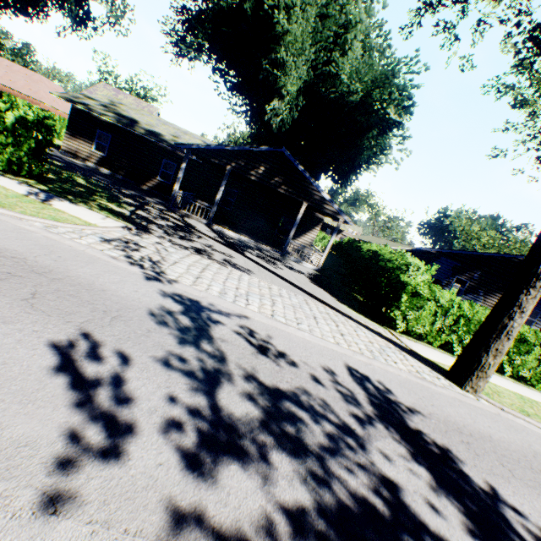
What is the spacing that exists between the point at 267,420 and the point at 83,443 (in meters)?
1.95

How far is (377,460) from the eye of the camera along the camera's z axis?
3541 mm

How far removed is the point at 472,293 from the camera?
2148 cm

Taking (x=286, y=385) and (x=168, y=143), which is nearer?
(x=286, y=385)

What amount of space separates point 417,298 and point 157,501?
10.5 metres

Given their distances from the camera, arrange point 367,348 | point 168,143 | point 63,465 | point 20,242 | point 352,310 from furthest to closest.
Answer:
point 168,143, point 352,310, point 367,348, point 20,242, point 63,465

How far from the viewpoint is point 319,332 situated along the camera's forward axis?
7035 mm

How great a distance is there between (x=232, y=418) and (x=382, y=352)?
574cm

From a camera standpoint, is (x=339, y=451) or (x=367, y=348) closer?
(x=339, y=451)

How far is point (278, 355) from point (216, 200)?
1317cm

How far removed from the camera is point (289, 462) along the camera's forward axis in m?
2.95

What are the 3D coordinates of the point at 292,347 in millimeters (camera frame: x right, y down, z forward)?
(464, 1602, 5602)

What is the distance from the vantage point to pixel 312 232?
22.0 m

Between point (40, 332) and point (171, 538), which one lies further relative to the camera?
point (40, 332)

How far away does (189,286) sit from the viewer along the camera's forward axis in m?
6.34

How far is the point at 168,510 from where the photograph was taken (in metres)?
2.09

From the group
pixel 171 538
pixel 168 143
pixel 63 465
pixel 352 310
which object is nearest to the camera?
pixel 171 538

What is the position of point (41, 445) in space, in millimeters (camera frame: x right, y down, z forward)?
(-1814, 1385, 2146)

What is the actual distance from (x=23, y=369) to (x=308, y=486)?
3.09m

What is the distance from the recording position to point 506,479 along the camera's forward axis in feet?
14.2

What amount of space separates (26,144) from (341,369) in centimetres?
1166

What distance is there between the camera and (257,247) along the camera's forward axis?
16688mm

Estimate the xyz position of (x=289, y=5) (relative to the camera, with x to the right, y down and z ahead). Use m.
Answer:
(1.48, -20.56, 20.98)
